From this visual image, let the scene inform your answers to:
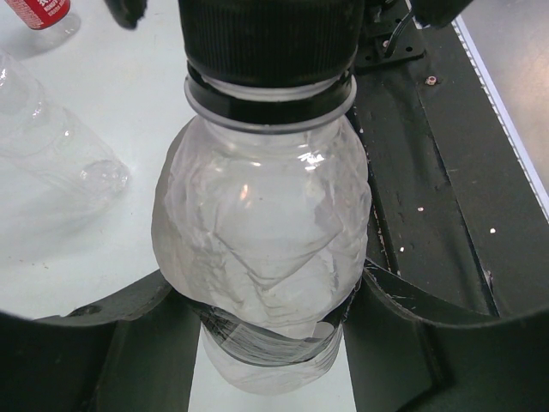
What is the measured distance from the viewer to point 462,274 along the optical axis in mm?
252

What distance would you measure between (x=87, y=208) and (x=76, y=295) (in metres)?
0.087

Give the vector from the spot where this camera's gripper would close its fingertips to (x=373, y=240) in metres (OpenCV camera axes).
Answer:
(0.081, 0.009, 0.128)

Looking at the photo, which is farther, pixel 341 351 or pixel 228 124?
pixel 341 351

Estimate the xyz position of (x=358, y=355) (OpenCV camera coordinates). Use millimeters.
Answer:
(25, 46, 104)

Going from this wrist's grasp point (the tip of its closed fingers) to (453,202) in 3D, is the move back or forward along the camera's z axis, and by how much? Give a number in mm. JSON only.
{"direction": "forward", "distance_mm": 124}

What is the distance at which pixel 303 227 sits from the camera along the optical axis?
0.248 feet

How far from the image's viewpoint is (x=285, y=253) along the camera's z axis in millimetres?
77

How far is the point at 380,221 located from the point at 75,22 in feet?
1.515

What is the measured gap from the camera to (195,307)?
0.096m

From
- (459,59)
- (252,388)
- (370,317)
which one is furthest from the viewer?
(459,59)

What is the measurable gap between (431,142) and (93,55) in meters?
0.412

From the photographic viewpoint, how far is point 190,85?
0.212 feet

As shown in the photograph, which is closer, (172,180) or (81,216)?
(172,180)

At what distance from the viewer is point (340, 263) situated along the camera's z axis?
0.086 m

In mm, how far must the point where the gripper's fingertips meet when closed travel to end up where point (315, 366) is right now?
51

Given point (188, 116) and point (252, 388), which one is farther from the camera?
point (188, 116)

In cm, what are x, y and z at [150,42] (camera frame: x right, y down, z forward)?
(-15.6, -20.4, 40.9)

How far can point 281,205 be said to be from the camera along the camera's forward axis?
0.239 ft

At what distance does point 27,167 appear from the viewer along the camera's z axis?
25.3 cm

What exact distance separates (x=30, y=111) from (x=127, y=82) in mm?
185

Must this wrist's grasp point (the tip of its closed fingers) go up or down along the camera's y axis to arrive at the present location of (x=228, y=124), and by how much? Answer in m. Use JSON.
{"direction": "up", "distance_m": 0.034}

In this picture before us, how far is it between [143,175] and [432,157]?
10.83 inches

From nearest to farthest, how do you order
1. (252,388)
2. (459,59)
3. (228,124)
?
(228,124) → (252,388) → (459,59)

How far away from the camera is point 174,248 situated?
8.4 cm

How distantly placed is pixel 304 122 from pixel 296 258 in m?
0.032

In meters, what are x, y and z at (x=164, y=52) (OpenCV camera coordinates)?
(-0.135, -0.186, 0.398)
